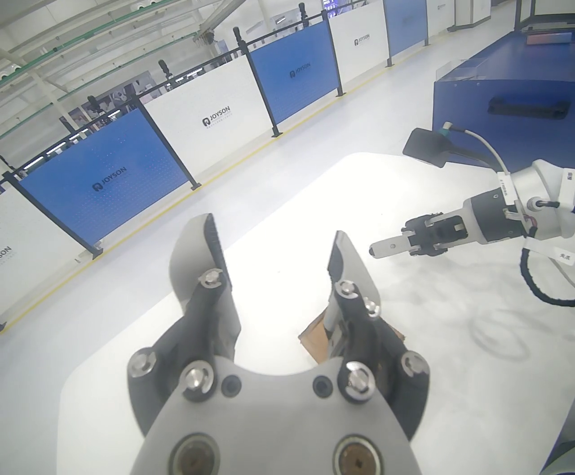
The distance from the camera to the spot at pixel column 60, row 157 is 2.15 m.
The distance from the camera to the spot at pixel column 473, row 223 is 0.22 m.
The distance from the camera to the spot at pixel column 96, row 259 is 2.67 m.
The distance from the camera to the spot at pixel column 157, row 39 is 3.73 m.
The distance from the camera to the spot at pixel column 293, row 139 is 2.94 m.
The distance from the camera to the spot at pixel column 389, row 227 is 0.43 m.
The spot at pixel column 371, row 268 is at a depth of 0.38 m.
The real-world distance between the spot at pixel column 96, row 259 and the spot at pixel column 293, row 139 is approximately 3.05 m.
